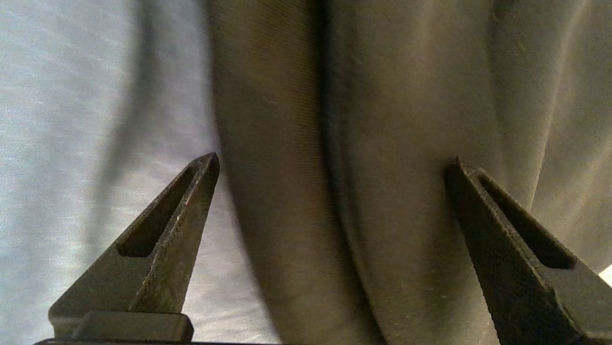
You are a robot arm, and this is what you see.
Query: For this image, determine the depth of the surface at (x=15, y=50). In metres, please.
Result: Close to 0.093 m.
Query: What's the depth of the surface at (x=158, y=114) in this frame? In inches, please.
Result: 4.5 in.
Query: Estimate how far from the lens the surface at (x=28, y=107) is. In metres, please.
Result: The depth is 0.097 m.
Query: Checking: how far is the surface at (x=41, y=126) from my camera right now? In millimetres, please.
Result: Estimated at 99 mm.
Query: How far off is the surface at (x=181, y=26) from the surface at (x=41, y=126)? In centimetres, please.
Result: Looks like 5.5 cm.
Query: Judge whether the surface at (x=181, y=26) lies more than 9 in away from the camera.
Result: nope
